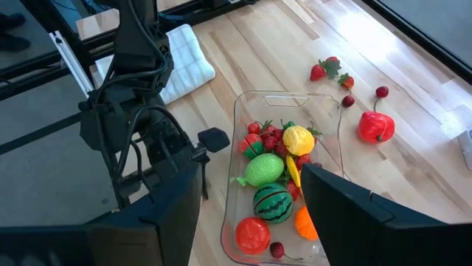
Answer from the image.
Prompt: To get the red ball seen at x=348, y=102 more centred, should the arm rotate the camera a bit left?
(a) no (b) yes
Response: (a)

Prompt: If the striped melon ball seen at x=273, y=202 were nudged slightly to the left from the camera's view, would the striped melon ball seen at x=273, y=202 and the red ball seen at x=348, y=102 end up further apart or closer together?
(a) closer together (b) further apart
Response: (b)

